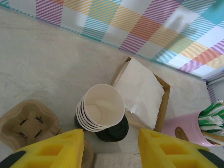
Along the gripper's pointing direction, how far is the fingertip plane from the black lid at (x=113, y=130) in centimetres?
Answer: 21.2cm
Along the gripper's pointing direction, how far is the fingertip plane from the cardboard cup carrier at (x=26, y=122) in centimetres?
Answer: 18.8cm
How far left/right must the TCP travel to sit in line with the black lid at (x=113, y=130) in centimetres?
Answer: Right 1.0cm
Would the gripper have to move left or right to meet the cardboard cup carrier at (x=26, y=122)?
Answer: Left
